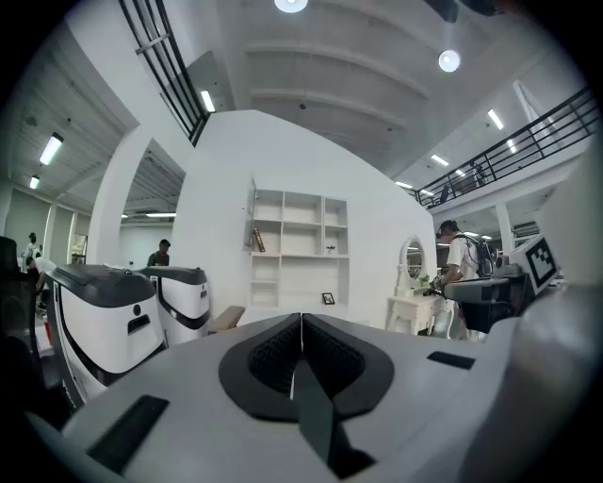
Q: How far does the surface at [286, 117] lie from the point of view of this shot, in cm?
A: Estimated at 265.2 centimetres.
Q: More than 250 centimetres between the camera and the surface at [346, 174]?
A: No.
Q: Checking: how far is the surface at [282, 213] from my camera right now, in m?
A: The camera is 1.387 metres from the surface at [282, 213].
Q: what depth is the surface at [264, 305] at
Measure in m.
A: About 1.330 metres from the camera.
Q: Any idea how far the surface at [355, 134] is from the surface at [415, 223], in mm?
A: Estimated: 2732 millimetres.
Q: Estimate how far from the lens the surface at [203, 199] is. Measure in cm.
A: 153.9 centimetres.
